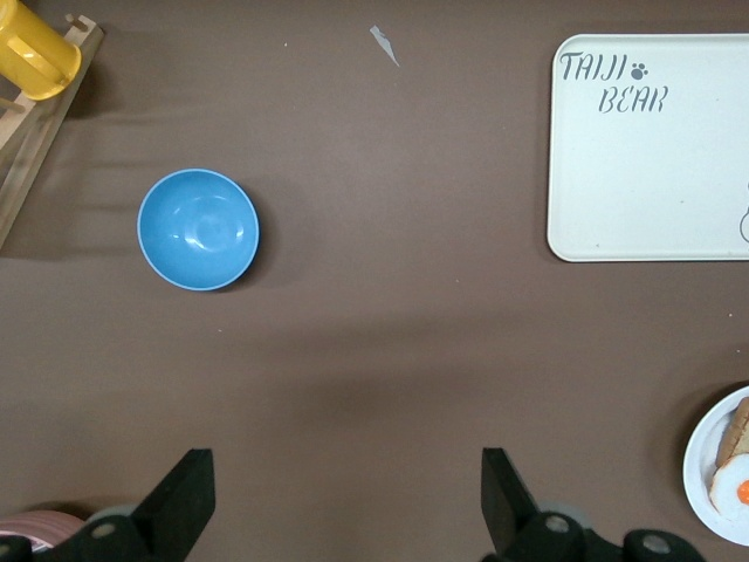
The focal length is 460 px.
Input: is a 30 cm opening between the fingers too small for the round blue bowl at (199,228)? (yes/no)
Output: no
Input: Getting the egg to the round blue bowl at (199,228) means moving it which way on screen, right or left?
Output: left
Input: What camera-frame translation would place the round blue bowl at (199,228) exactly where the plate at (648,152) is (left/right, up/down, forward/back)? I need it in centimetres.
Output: right 53.9 cm; up 9.3 cm; forward 0.7 cm
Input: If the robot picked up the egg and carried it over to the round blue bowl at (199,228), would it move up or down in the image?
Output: up
